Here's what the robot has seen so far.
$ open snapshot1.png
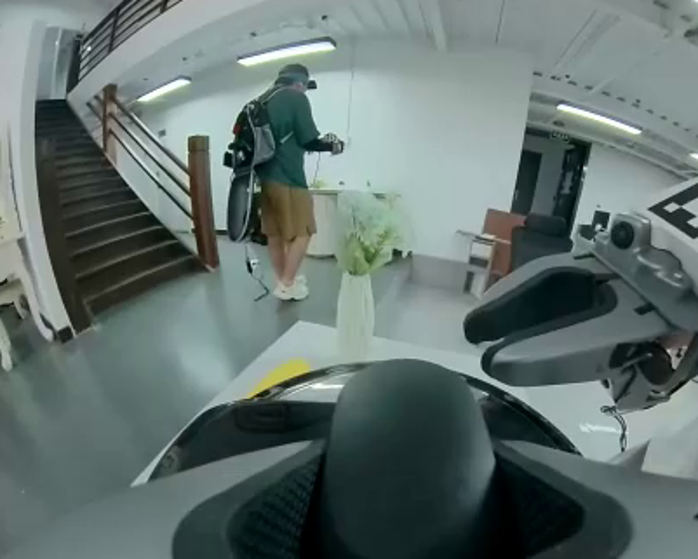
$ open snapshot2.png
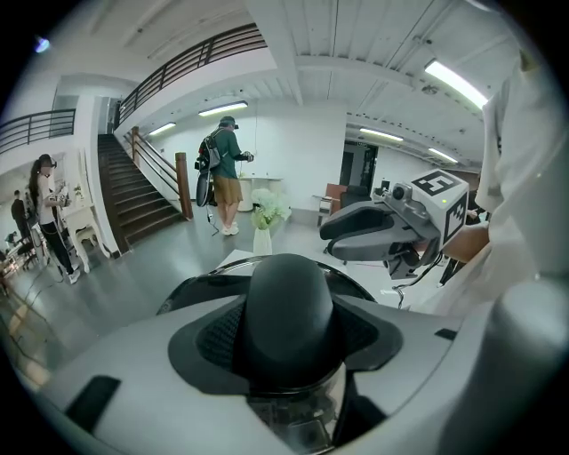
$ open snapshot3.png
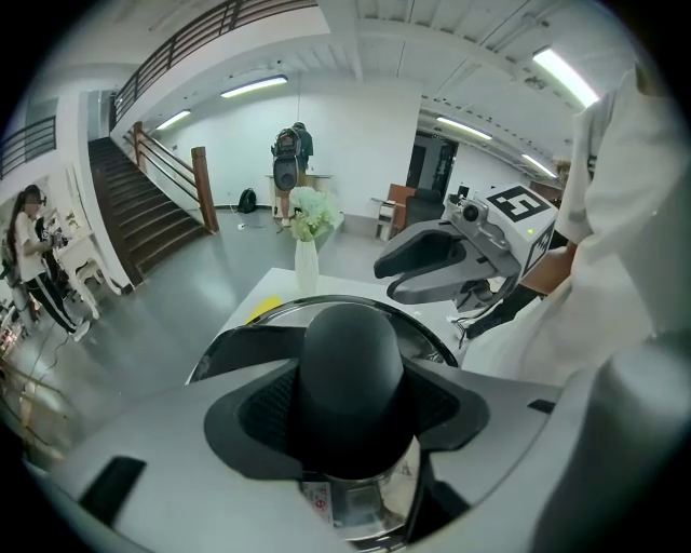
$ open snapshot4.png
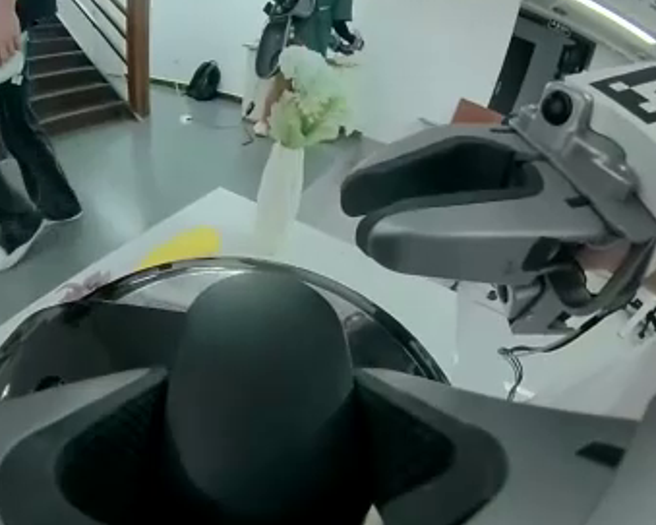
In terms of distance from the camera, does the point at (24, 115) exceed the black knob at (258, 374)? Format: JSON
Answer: {"value": true}
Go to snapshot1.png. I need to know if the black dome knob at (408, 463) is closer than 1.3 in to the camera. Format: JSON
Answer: {"value": false}
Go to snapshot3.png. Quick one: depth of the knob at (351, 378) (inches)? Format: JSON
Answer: {"value_in": 3.3}
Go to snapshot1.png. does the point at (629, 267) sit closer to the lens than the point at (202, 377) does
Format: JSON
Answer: {"value": true}
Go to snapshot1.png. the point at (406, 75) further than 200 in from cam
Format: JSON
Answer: {"value": false}
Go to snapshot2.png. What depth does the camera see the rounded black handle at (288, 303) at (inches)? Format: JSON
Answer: {"value_in": 3.4}
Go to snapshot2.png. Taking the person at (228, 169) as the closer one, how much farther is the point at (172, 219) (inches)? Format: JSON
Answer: {"value_in": 22.0}
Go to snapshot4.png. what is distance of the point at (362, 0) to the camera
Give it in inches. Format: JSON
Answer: {"value_in": 85.4}
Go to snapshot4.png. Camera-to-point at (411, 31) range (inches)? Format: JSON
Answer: {"value_in": 88.3}
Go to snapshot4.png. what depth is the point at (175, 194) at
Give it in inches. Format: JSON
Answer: {"value_in": 60.0}
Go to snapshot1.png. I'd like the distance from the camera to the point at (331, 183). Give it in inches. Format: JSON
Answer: {"value_in": 128.7}
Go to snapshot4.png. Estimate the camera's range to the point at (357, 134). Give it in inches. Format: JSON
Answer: {"value_in": 116.3}
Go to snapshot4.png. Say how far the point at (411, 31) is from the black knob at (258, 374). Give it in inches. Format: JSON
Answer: {"value_in": 122.9}
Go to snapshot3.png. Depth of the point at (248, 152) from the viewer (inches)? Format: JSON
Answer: {"value_in": 94.2}
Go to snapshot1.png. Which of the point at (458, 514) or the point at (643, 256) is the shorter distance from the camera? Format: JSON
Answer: {"value": "point at (458, 514)"}
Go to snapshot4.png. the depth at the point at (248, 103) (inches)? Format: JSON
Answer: {"value_in": 101.1}
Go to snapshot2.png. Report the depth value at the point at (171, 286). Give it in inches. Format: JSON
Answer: {"value_in": 39.5}
